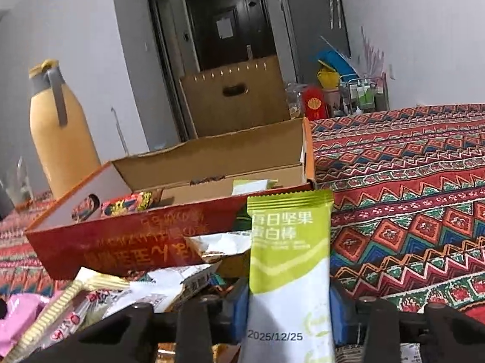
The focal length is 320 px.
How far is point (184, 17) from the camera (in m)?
3.913
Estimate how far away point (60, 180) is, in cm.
55.6
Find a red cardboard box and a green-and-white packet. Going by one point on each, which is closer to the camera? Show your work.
Red cardboard box: pixel (116, 245), depth: about 26.2 cm
Green-and-white packet: pixel (288, 336), depth: about 11.6 cm
Depths: 11.6 < 26.2
Closer: green-and-white packet
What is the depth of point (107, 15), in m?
2.055
